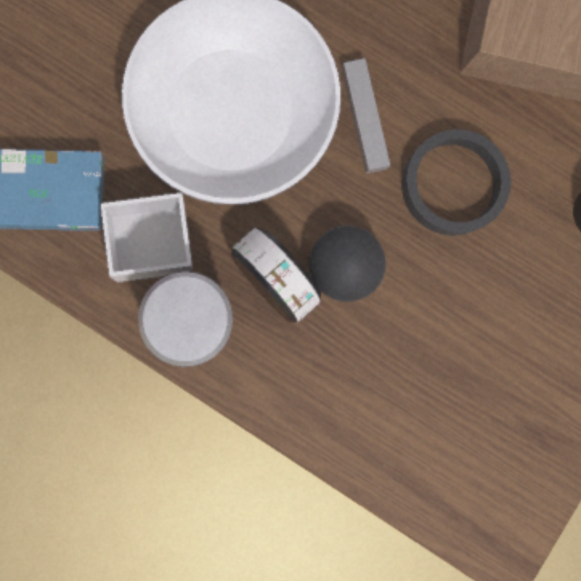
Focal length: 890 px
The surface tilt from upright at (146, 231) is 90°.
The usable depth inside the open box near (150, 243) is 0.056 m.
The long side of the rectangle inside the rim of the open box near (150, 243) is 0.063 m.
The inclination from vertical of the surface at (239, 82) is 90°.
